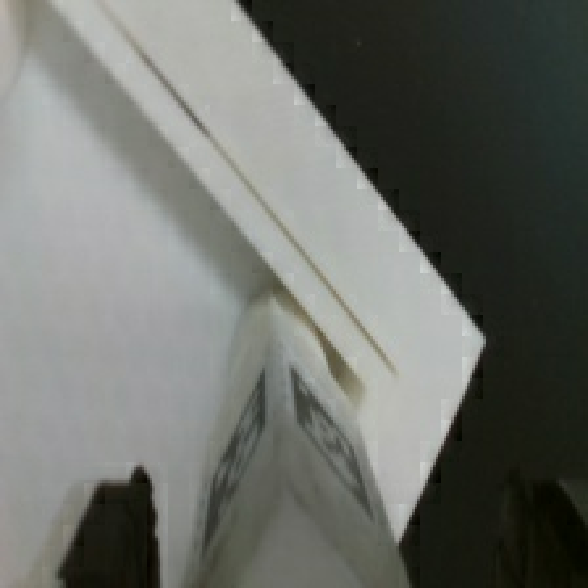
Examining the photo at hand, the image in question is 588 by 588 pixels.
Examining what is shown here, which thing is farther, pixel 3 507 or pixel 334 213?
pixel 3 507

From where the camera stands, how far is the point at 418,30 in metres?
0.142

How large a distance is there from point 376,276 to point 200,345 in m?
0.061

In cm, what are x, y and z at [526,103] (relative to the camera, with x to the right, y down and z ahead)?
(8.2, -3.7, 14.9)

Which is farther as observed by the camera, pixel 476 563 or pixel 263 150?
pixel 476 563

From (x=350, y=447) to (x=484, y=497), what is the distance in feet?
0.316

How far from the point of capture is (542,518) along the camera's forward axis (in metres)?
0.072

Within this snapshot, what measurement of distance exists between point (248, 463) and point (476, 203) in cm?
11.1

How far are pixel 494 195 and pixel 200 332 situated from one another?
0.109m

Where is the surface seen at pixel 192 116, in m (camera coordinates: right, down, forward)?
(-0.028, -0.026, 0.109)

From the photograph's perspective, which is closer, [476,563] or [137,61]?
[137,61]

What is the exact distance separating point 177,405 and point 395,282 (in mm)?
77

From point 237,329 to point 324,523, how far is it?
3.24 inches

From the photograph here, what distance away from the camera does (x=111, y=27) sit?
10.5cm

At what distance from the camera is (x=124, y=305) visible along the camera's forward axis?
13.8 cm

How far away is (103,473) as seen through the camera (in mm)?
143

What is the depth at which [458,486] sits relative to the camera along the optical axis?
0.538 feet

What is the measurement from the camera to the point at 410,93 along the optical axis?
144mm

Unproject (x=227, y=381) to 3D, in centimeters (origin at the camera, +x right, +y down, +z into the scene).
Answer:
(-2.5, 1.8, 14.3)

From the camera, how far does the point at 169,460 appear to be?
14.4cm

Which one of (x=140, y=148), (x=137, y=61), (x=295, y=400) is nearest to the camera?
(x=295, y=400)

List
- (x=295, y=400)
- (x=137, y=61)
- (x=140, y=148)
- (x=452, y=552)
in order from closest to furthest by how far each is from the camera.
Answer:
(x=295, y=400) → (x=137, y=61) → (x=140, y=148) → (x=452, y=552)

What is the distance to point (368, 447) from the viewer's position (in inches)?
4.94
